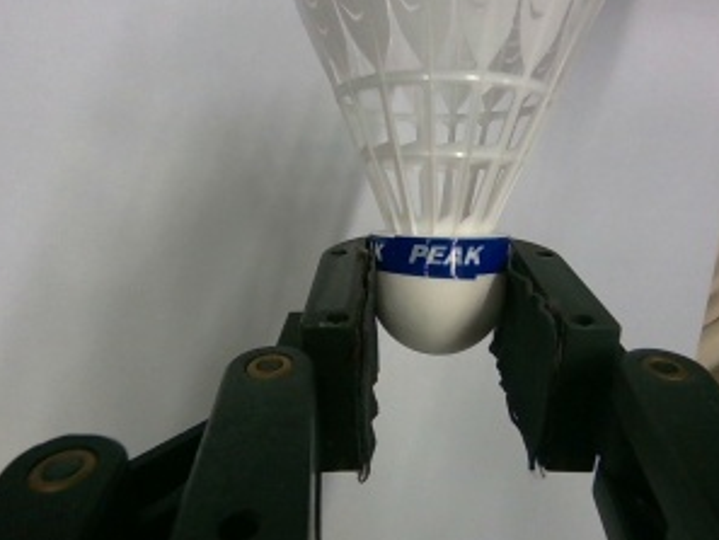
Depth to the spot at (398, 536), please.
17.9 cm.

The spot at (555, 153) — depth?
Somewhere near 19.4 cm.

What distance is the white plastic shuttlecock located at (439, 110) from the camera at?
Depth: 7.0 cm.

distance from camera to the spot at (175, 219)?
Around 18.6 cm.

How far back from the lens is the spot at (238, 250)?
18.6 cm.

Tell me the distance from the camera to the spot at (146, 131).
It's about 18.8 cm away.

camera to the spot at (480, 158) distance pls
7.3 cm, roughly.

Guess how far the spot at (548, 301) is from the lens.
About 7.9 cm from the camera.

